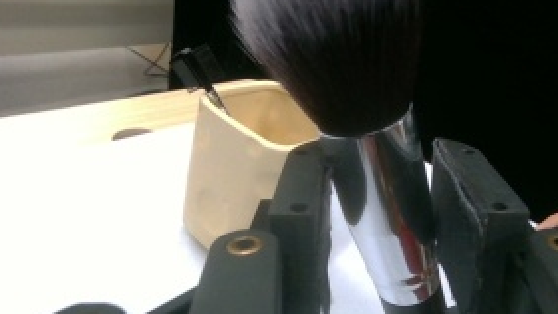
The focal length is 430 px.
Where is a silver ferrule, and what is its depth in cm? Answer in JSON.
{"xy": [376, 161], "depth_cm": 8.6}
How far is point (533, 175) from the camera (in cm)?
83.4
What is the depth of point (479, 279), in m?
0.076
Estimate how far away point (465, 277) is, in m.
0.081
